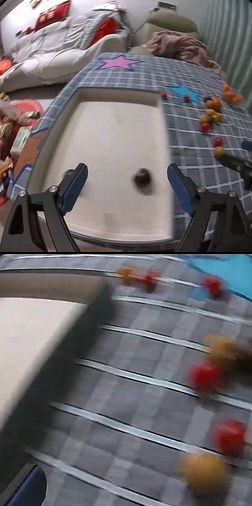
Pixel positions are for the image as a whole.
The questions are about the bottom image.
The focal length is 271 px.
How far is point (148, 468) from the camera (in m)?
0.170
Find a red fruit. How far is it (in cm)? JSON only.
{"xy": [230, 435], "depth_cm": 15.8}
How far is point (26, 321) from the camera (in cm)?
26.3
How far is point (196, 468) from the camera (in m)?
0.148
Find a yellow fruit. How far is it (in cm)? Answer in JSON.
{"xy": [203, 471], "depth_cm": 14.5}
